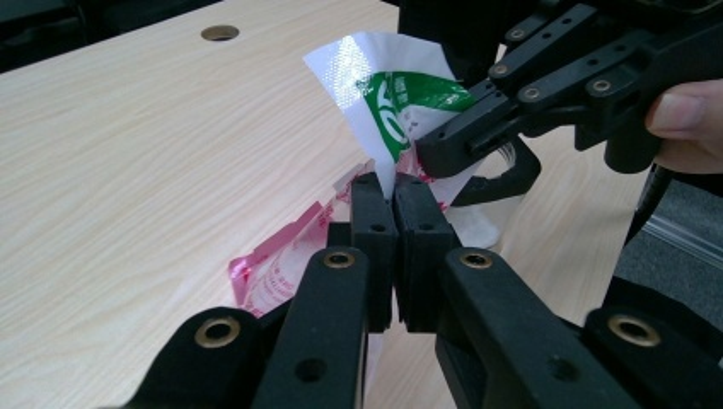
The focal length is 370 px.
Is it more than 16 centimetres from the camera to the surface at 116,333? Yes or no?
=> Yes.
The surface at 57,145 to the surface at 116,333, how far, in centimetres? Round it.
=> 21 centimetres.
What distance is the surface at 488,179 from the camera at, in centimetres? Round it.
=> 22 centimetres.
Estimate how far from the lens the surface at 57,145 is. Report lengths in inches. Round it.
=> 13 inches.
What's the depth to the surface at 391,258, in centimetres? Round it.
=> 8 centimetres.
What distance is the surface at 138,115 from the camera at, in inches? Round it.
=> 14 inches.
